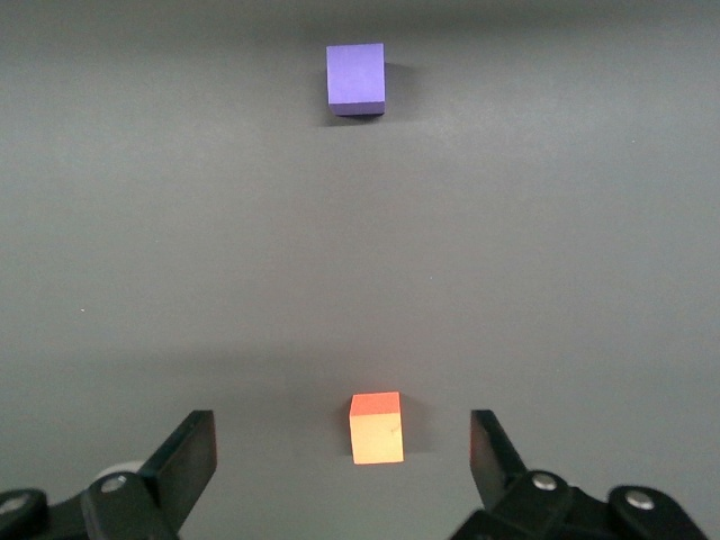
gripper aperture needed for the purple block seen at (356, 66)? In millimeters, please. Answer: 60 mm, roughly.
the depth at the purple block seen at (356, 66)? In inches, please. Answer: The purple block seen at (356, 66) sits about 18.2 in away.
